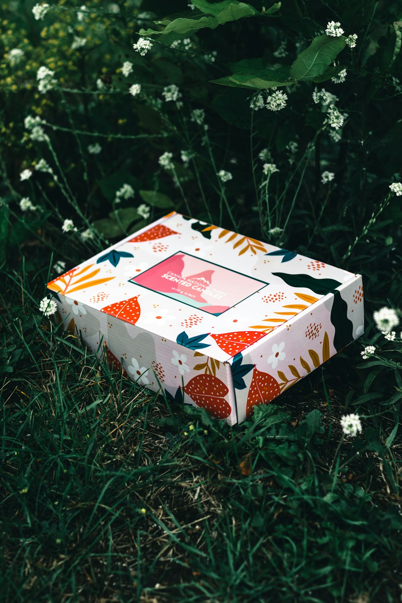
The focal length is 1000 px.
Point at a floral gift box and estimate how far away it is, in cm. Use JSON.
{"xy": [209, 313], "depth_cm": 109.1}
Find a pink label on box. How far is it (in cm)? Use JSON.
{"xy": [198, 283], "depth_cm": 114.6}
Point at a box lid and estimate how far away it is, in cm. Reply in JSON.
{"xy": [199, 284], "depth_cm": 114.4}
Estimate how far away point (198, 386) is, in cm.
105.6
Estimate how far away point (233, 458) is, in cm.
104.5
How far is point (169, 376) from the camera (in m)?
1.084
